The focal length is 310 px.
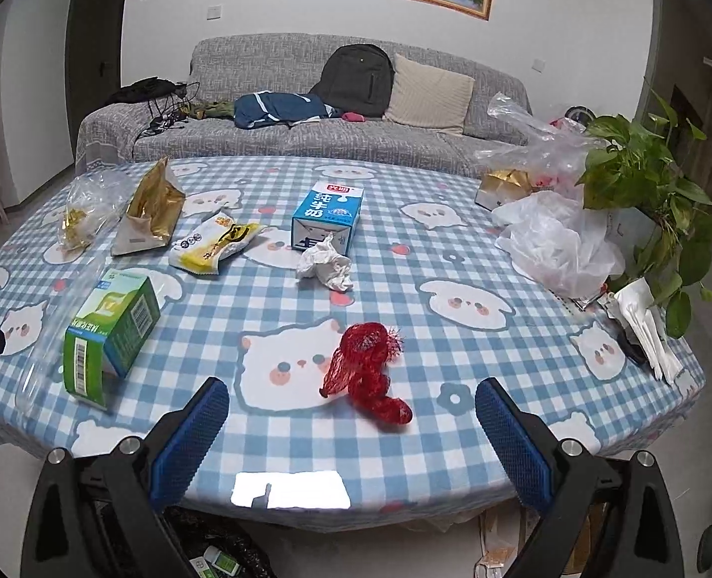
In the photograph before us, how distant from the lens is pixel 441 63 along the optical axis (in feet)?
4.236

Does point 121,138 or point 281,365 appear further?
point 121,138

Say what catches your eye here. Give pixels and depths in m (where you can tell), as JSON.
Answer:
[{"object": "green carton", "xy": [111, 331], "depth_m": 0.164}, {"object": "grey sofa", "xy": [297, 143], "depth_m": 0.936}, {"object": "red mesh net", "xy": [367, 371]}, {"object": "potted plant", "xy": [646, 197]}, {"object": "blue checked tablecloth", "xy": [467, 411], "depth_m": 0.213}, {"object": "blue milk carton", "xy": [328, 214], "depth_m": 0.321}]

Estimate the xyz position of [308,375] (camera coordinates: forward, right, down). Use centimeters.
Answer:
(22.2, -3.6, 6.4)

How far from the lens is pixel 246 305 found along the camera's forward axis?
26.7 cm

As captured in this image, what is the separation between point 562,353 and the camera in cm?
26.9

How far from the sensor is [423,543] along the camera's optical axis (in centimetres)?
45.2

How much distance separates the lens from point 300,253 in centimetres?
33.6

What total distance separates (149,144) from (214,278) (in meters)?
1.007

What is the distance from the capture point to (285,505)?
0.148 meters

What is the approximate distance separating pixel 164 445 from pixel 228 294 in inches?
8.75

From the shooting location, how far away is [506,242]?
1.325 feet

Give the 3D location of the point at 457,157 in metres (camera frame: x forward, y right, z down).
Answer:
(1.040, 0.382, -0.497)

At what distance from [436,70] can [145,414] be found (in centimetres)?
169.4

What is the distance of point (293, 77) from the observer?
125.6cm

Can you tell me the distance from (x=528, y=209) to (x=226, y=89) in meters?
1.525

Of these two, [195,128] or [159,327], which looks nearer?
[159,327]

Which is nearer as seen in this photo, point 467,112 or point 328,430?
point 328,430
